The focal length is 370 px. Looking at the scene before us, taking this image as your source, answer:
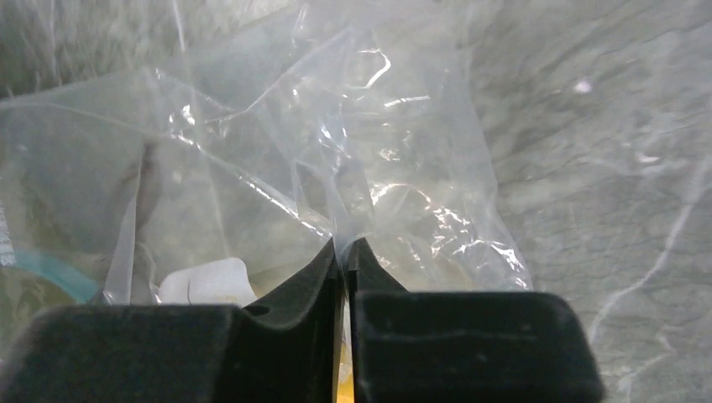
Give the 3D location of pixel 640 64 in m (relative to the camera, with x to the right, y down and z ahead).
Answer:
(0.093, -0.045, 0.120)

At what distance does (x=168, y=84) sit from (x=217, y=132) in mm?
37

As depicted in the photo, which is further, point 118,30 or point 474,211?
point 118,30

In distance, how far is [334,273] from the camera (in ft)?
0.354

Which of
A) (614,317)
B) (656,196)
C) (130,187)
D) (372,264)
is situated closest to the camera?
(372,264)

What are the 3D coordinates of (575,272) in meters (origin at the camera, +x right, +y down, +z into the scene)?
(0.095, 0.032, 0.161)

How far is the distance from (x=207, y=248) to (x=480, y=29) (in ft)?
0.712

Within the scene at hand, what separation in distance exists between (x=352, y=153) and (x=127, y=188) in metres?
0.183

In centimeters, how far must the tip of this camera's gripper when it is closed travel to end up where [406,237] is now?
4.9

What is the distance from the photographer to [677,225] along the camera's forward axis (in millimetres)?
138

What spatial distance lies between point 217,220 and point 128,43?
11.3cm

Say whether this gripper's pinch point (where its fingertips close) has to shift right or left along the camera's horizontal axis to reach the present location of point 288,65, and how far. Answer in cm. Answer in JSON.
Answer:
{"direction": "left", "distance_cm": 2.9}

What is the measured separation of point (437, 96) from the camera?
0.151m

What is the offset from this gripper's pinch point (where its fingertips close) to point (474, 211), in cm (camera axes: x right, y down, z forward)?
(5.8, -1.3, 1.9)

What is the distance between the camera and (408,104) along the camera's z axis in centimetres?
15.8

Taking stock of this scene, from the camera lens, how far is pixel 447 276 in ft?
0.628

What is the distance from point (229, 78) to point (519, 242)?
16.2 centimetres

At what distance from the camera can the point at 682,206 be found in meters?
0.134

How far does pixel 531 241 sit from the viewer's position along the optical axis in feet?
0.533

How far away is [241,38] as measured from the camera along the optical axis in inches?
6.70

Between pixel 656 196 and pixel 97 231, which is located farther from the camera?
pixel 97 231

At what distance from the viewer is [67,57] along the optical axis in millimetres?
219

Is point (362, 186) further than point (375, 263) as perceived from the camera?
Yes

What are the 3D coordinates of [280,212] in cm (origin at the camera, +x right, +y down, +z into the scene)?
(-4.9, 0.8, 21.9)

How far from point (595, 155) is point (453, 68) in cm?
6.3

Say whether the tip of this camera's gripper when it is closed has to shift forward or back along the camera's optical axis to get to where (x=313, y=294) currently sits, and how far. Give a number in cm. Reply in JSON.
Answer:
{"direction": "back", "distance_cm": 6.3}

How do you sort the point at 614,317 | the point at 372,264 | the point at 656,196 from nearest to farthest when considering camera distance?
1. the point at 372,264
2. the point at 656,196
3. the point at 614,317
